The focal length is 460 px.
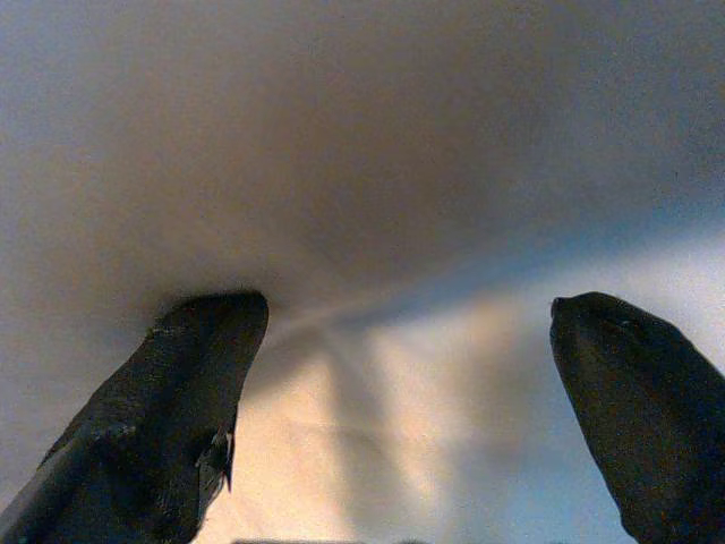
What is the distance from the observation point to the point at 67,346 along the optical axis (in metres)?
0.084

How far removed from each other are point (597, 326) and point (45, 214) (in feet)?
0.303

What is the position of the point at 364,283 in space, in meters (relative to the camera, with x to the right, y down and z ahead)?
(-0.001, 0.003, 0.101)

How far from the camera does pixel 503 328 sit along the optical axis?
12.4cm

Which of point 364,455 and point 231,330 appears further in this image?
point 364,455

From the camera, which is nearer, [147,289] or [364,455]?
[147,289]

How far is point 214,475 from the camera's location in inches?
2.90

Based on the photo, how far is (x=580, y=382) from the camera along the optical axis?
0.292 feet

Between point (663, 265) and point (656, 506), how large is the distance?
5.8 centimetres

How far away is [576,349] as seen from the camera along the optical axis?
90mm

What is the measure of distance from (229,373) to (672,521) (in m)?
0.068

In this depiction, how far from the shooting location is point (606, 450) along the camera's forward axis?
8.0 cm

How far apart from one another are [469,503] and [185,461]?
0.328ft

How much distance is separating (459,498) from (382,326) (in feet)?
0.196

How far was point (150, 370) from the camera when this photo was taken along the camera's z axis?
6.5cm

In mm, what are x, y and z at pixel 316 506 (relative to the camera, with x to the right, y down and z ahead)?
(-16, 74, 147)

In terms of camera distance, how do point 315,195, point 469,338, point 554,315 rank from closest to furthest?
point 315,195 → point 554,315 → point 469,338

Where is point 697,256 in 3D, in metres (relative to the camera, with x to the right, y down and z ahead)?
(0.074, -0.004, 0.103)

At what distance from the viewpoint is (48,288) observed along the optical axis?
0.075 m

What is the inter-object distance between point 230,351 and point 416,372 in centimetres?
6.9

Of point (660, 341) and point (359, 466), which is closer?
point (660, 341)

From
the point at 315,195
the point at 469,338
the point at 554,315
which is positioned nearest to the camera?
the point at 315,195

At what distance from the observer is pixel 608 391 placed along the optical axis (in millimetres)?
80
